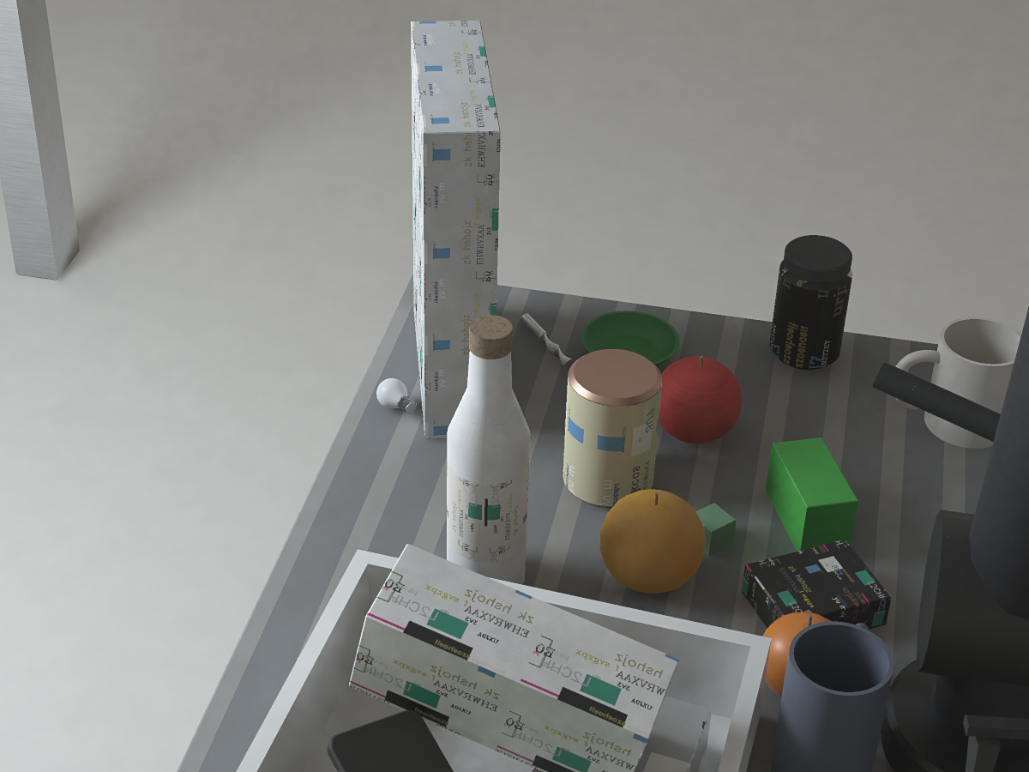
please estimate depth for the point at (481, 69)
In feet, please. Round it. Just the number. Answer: 5
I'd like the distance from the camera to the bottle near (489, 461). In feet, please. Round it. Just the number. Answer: 4
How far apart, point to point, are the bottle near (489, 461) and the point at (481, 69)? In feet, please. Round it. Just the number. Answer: 1
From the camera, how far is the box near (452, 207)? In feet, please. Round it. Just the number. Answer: 5
